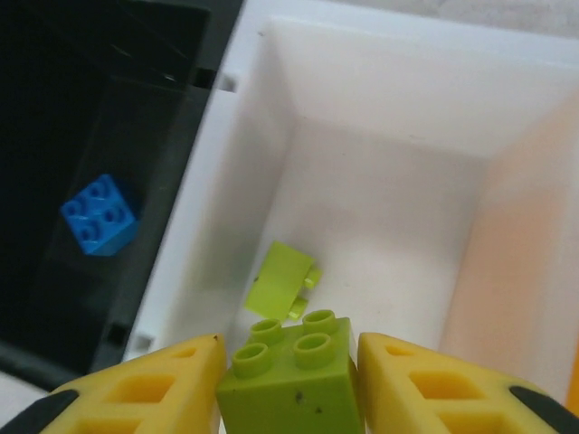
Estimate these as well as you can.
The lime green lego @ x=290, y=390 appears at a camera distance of 0.077 meters.
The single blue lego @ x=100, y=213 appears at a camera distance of 0.178 meters.
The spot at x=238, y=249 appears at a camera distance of 0.149 meters.
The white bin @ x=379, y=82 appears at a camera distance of 0.139 meters.
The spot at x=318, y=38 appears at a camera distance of 0.122 meters.
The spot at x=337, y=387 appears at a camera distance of 0.076 meters.
